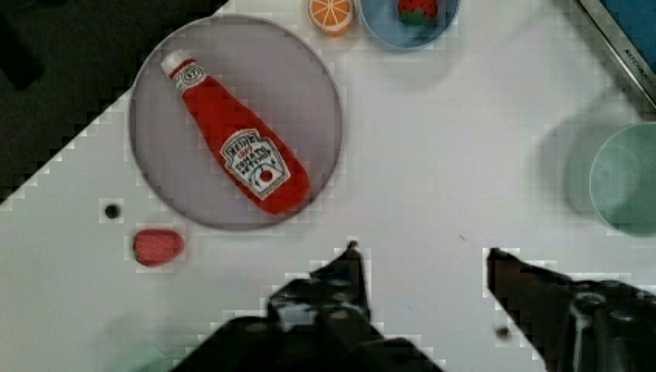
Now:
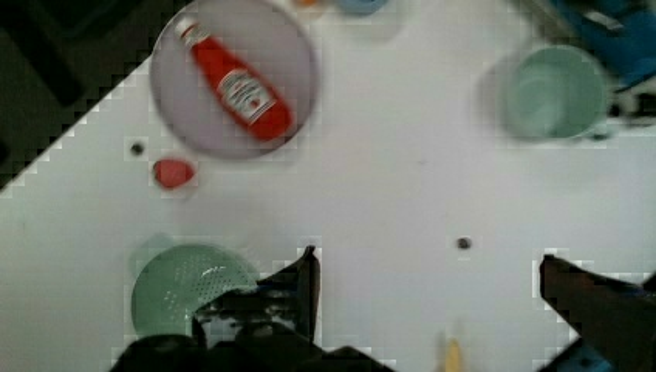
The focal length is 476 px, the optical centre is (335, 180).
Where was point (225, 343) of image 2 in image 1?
on the gripper
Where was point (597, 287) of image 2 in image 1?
on the gripper
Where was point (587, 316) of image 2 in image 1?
on the gripper
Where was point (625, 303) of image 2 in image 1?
on the gripper
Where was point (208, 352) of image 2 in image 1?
on the gripper
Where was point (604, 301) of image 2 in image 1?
on the gripper
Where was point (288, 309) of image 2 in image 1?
on the gripper
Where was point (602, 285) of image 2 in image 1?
on the gripper
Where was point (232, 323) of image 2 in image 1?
on the gripper
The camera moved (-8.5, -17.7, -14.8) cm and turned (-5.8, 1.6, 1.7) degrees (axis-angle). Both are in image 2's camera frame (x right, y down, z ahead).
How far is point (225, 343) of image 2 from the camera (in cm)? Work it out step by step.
Match in image 1: it moves with the camera, so can't triangulate
Depth ≈ 10.3 cm
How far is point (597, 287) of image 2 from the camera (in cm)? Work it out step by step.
Match in image 1: it moves with the camera, so can't triangulate
Depth ≈ 14.3 cm
